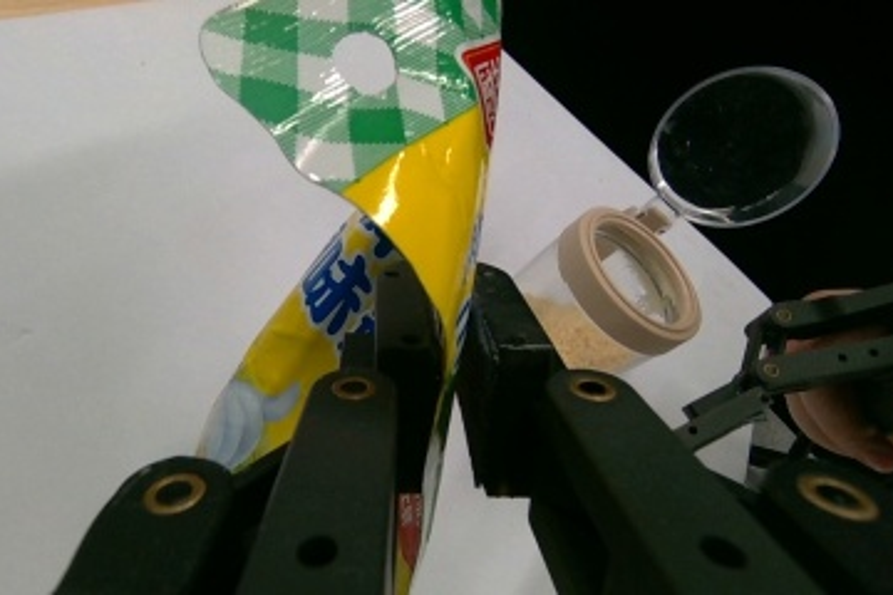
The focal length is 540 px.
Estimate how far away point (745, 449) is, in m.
0.379
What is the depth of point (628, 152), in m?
0.849
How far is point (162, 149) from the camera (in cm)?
28.7
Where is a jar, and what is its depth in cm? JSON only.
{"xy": [606, 286], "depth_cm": 24.6}
